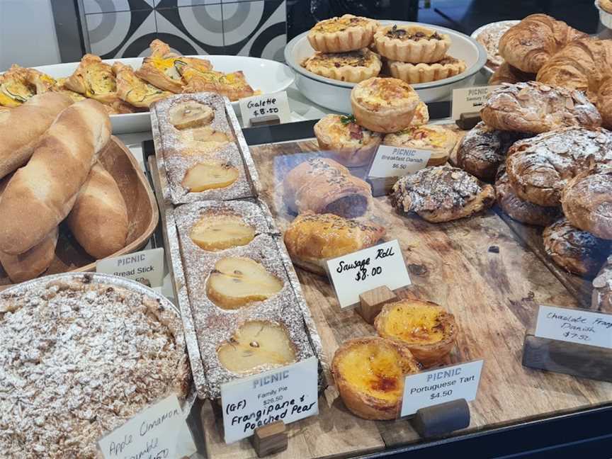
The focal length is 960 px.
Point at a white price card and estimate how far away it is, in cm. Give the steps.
Position in the image: (270, 399)
Endpoints: (223, 418), (318, 378)
Size in pixels = √((318 - 223)² + (418 - 378)²) = 103 px
Actual size ≈ 9.7 cm
Distance = focal length × actual size / size in pixels = 960 × 9.7 / 103 = 90.4 cm
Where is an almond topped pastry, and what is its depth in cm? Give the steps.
Position in the image: (442, 194)
Endpoints: (393, 192), (494, 195)
Size in pixels = √((494 - 393)² + (195 - 192)²) = 101 px
Actual size ≈ 12.7 cm
Distance = focal length × actual size / size in pixels = 960 × 12.7 / 101 = 120.7 cm
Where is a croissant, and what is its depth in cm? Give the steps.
Position in the image: (535, 41)
Endpoints: (501, 54), (579, 30)
Size in pixels = √((579 - 501)² + (54 - 30)²) = 82 px
Actual size ≈ 12.1 cm
Distance = focal length × actual size / size in pixels = 960 × 12.1 / 82 = 141.7 cm
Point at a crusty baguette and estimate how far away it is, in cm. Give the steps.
Position in the image: (99, 215)
Endpoints: (98, 163), (100, 258)
Size in pixels = √((100 - 98)² + (258 - 163)²) = 95 px
Actual size ≈ 10.9 cm
Distance = focal length × actual size / size in pixels = 960 × 10.9 / 95 = 110.1 cm
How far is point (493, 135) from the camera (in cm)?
125.9
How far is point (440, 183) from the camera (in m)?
1.21
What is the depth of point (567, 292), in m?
1.10
